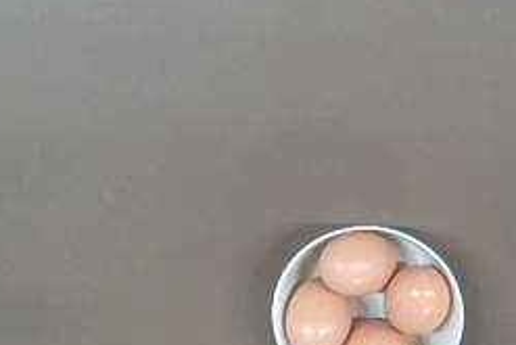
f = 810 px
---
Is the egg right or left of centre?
right

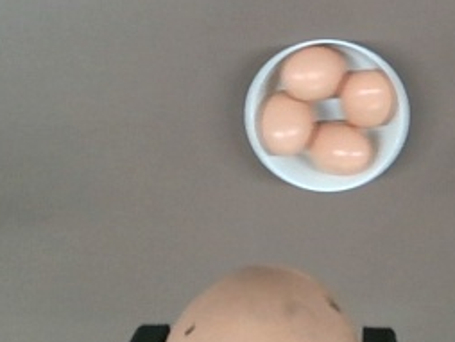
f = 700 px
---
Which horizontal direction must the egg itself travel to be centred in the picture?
left

